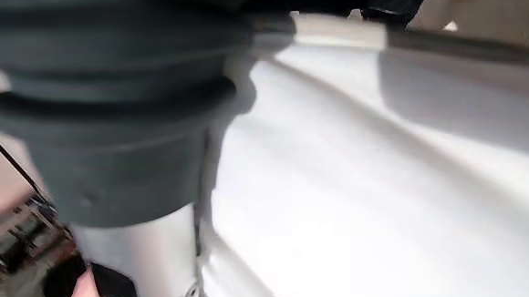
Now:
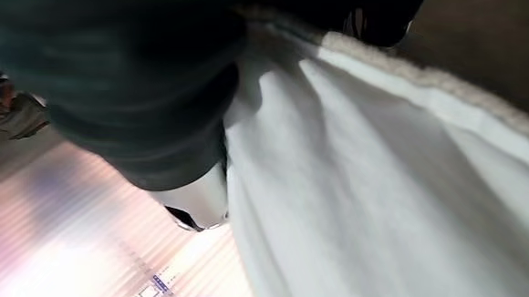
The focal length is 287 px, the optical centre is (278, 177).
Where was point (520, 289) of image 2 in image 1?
out of view
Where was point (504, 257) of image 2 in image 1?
out of view
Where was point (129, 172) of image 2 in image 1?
on the gripper
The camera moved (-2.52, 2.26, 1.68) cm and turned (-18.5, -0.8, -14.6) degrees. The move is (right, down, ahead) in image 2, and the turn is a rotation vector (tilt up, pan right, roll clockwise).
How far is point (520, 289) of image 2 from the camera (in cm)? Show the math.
Same point in image 1: out of view, so can't triangulate
Depth by eye ≈ 6.2 cm
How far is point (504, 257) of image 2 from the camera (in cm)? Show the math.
Same point in image 1: out of view, so can't triangulate
Depth by eye ≈ 6.5 cm
